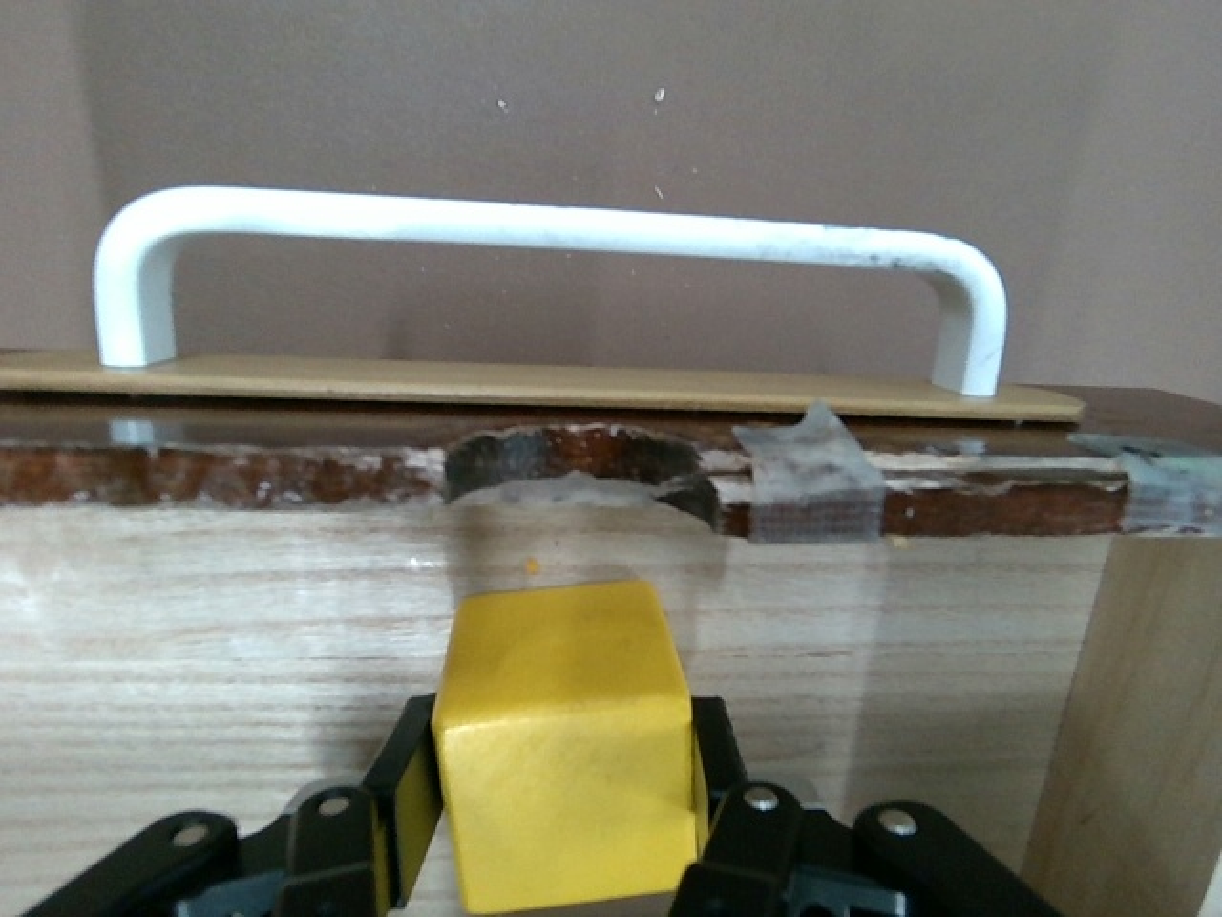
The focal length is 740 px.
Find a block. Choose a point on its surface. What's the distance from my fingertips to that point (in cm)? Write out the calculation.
Where the fingertips would meet: at (566, 730), depth ≈ 16.4 cm
Block: at (562, 717), depth ≈ 14.3 cm
Ahead = object depth - fingertip depth = 14.3 - 16.4 = -2.1 cm
Right of the fingertips ≈ 0.0 cm
Down from the fingertips ≈ -1.0 cm
Distance = √(ahead² + right² + down²) = √((-2.1)² + 0.0² + (-1.0)²) = 2.3 cm
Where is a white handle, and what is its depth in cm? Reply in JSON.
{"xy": [146, 234], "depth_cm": 12.1}
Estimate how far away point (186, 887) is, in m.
0.098
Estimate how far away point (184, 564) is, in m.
0.170
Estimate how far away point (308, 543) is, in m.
0.172
